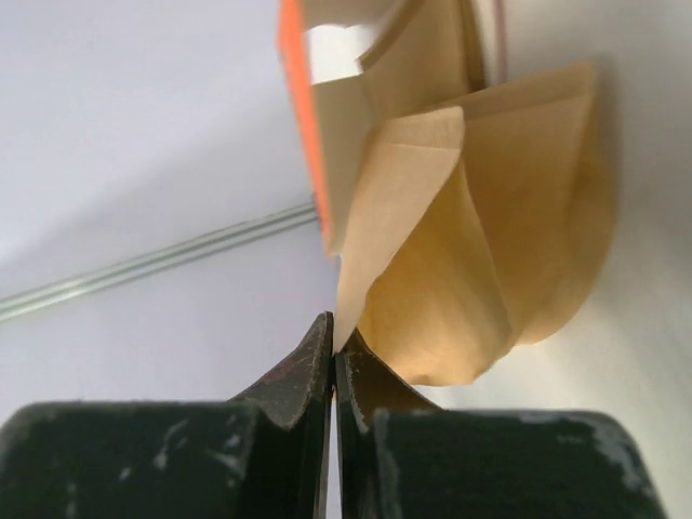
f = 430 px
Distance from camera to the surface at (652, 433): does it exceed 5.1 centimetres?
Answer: Yes
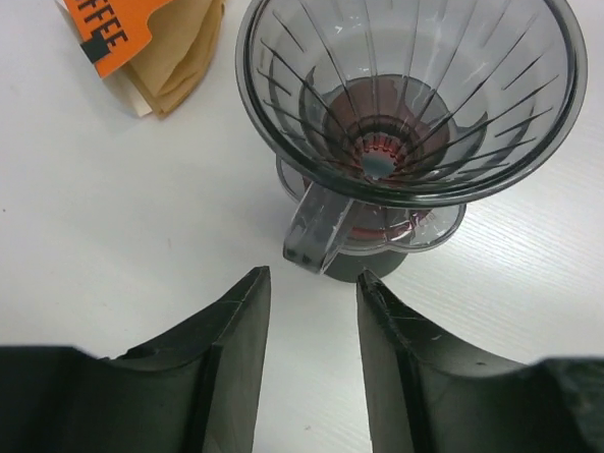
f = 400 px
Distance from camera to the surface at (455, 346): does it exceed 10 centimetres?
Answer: No
